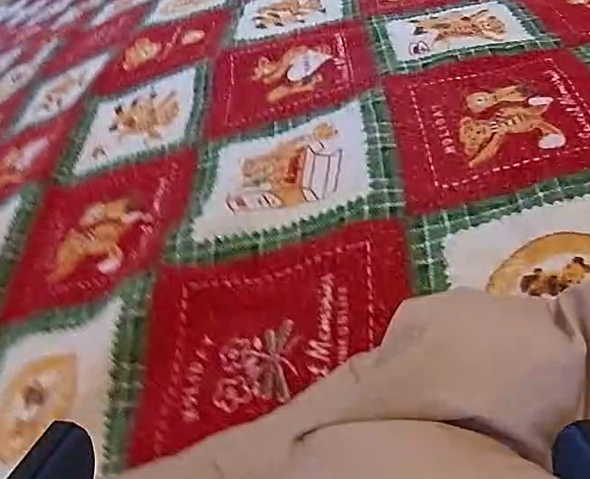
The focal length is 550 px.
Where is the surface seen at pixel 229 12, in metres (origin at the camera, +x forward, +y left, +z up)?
(0.404, 0.052, 0.177)

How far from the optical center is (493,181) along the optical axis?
190 millimetres

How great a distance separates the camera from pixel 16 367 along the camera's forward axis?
203 mm

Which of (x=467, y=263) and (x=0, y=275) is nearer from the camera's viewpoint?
(x=467, y=263)

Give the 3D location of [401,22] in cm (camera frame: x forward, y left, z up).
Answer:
(30.9, -6.2, 13.1)

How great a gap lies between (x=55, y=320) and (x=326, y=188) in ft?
0.41

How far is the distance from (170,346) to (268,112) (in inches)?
5.39

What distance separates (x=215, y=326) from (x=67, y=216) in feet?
0.42

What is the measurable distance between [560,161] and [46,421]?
212 mm

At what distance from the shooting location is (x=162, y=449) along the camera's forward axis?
16.1 centimetres

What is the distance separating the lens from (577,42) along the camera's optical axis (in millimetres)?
241

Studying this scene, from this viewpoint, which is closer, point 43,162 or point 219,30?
point 43,162

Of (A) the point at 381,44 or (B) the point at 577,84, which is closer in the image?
(B) the point at 577,84

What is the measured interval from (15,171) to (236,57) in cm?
16.2

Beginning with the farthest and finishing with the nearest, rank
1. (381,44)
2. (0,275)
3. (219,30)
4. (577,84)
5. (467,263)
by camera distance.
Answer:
(219,30) → (381,44) → (0,275) → (577,84) → (467,263)

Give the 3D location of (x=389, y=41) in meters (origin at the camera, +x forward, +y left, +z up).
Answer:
(0.295, -0.052, 0.112)

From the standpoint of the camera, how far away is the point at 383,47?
291 mm

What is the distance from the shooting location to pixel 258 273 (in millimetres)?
199

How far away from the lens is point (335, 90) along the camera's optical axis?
0.27 meters

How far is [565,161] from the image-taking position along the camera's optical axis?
18.4 centimetres

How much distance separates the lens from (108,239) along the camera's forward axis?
9.62 inches

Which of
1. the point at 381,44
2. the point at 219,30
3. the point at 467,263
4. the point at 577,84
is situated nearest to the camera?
the point at 467,263

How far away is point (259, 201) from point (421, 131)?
0.07 metres
